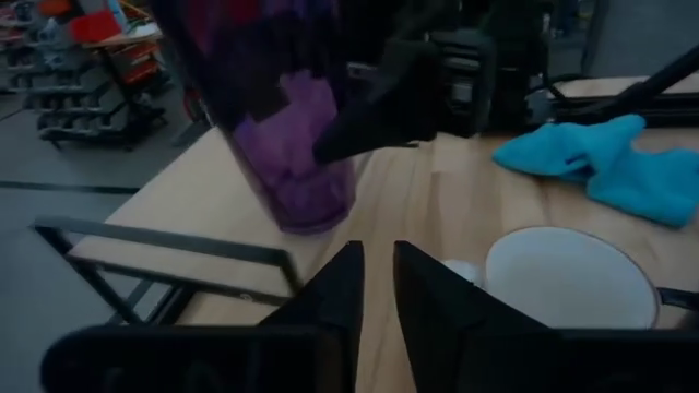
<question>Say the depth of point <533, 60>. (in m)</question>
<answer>That's 0.499 m.</answer>
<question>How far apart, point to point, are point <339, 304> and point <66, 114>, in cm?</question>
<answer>They're about 351.6 cm apart.</answer>
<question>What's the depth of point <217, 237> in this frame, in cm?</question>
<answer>The depth is 25.0 cm.</answer>
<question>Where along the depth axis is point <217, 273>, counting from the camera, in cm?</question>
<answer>It's 22.3 cm away.</answer>
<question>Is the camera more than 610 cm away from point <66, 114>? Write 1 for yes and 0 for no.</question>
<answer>0</answer>
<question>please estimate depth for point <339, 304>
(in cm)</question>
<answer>Close to 6.6 cm.</answer>
